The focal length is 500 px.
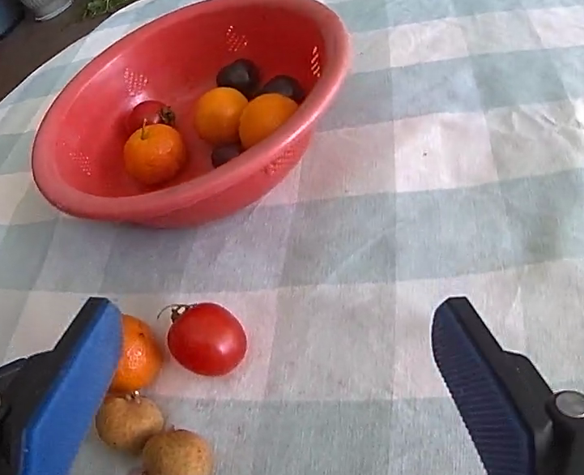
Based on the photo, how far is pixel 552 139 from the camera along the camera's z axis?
231mm

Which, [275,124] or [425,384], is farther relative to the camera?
[275,124]

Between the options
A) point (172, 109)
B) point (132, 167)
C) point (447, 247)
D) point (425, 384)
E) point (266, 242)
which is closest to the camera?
point (425, 384)

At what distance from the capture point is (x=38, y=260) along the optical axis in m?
0.29

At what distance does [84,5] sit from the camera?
1948 mm

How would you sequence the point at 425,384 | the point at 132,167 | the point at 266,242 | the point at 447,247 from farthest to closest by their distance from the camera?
the point at 132,167 > the point at 266,242 > the point at 447,247 > the point at 425,384

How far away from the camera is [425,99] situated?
277 mm

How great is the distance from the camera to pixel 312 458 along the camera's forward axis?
0.585 ft

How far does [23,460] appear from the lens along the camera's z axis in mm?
64

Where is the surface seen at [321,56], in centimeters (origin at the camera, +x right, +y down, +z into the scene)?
(1.7, -10.1, 26.6)

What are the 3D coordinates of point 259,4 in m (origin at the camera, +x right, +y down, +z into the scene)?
(-0.021, -0.153, 0.301)

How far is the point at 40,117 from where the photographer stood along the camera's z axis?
1.335ft

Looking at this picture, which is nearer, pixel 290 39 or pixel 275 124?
pixel 275 124

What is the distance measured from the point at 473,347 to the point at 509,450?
0.080ft

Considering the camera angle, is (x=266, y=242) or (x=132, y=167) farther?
(x=132, y=167)

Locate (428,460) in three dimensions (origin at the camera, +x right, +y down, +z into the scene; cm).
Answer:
(5.0, 8.2, 16.5)

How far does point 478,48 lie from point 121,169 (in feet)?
0.82

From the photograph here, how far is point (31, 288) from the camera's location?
10.91 inches

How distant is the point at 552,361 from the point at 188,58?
0.30 metres

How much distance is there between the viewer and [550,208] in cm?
20.9

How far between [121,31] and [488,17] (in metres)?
0.37

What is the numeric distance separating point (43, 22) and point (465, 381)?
2.53m
